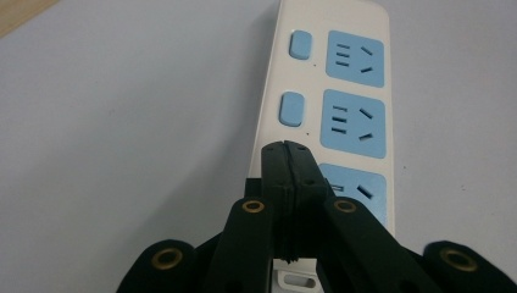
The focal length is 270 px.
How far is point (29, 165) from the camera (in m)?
0.138
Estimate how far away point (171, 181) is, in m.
0.144
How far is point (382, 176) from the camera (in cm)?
12.8
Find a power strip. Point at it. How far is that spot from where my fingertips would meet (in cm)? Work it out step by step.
Where the fingertips would meet: at (281, 164), depth ≈ 11.4 cm
Power strip: at (340, 104), depth ≈ 13.9 cm
Ahead = object depth - fingertip depth = 13.9 - 11.4 = 2.5 cm
Right of the fingertips ≈ 3.4 cm
Down from the fingertips ≈ -3.0 cm
Straight-line distance = √(ahead² + right² + down²) = √(2.5² + 3.4² + (-3.0)²) = 5.2 cm
